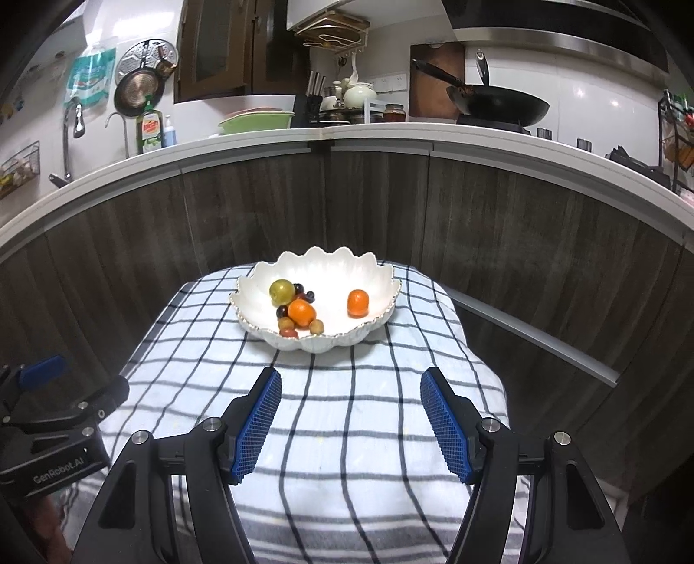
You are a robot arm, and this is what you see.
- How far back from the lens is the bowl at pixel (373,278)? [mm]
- ~504mm
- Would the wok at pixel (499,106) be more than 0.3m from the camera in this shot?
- yes
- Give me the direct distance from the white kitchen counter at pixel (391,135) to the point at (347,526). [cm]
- ~70.9cm
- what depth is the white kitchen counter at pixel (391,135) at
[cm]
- ~54.7cm
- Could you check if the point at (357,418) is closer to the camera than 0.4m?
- yes
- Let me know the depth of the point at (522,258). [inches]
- ~18.2in
